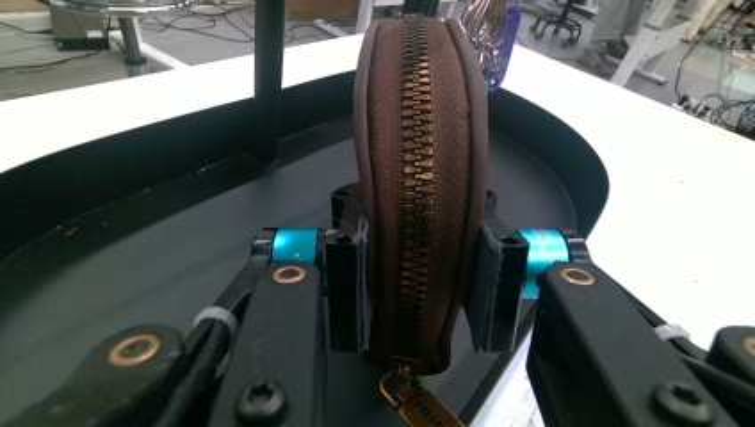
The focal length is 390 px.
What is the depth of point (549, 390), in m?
0.070
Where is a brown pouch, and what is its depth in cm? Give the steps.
Position in the image: (421, 93)
Endpoints: (364, 194), (483, 194)
Apparent size = 483 - 364 = 119 px
Physical size ≈ 2.5 cm
Distance from the camera = focal length · physical size / apparent size = 390 · 2.5 / 119 = 8.2 cm
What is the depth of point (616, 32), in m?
2.526
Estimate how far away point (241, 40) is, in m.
1.900
